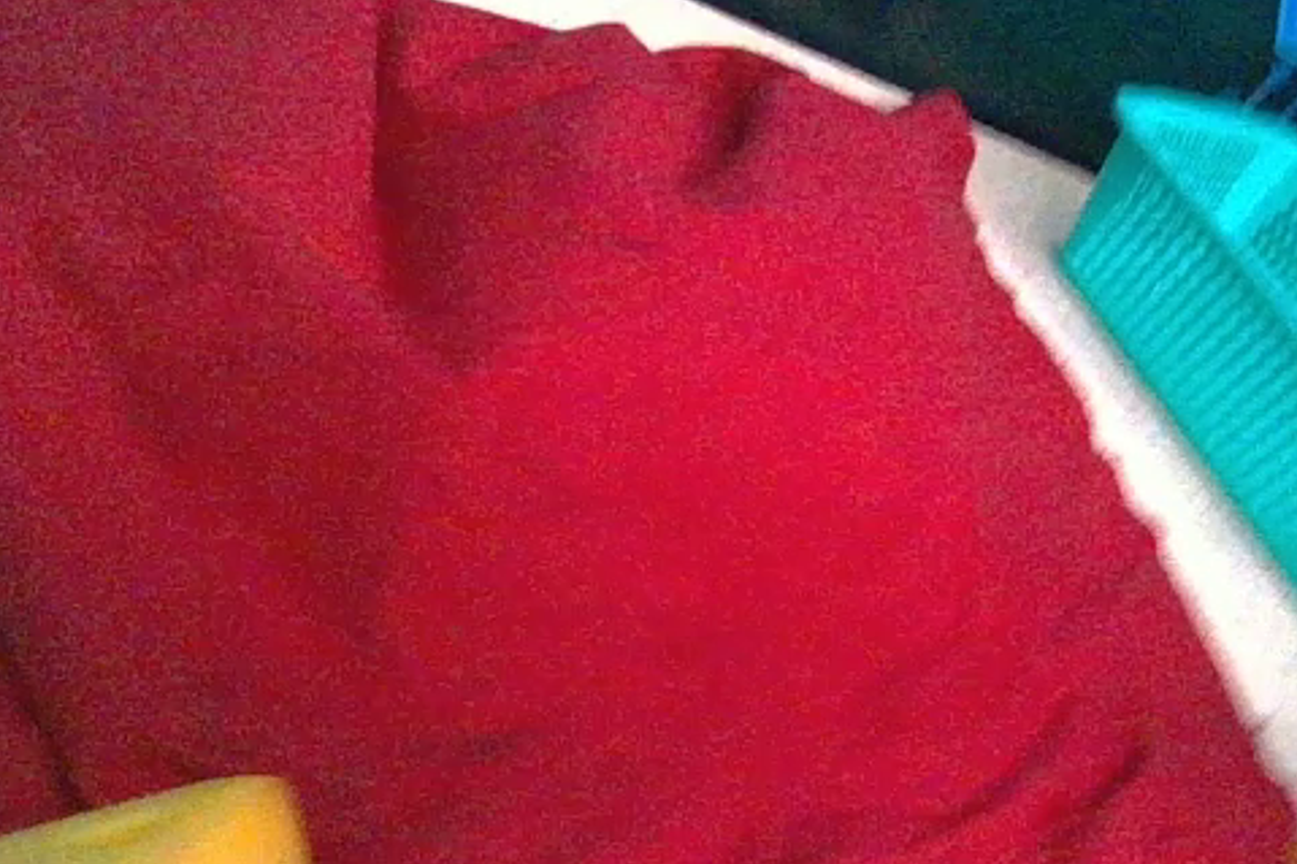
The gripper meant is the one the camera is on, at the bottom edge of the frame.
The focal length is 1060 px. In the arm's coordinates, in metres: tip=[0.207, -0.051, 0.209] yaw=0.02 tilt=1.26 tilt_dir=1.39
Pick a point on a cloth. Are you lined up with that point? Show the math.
Cloth: at (515, 437)
Where the gripper would land if it went straight down: below the picture
Error right in the picture ≈ 0.003 m
Error up in the picture ≈ 0.189 m
Picture right, in the arm's axes = (cos(yaw), sin(yaw)) = (cos(0.02), sin(0.02)) = (1.000, 0.020)
Picture up, in the arm's axes = (-sin(yaw), cos(yaw)) = (-0.020, 1.000)
Move = error right × picture right + error up × picture up = 0.003 × (1.000, 0.020) + 0.189 × (-0.020, 1.000) = (-0.001, 0.189) m
New position = tip + move = (0.207, -0.051) + (-0.001, 0.189) = (0.206, 0.138) m
Distance to move = √((-0.001)² + 0.189²) = 0.189 m
Lined up (within 0.02 m)? 0.189 ≥ 0.02, so no
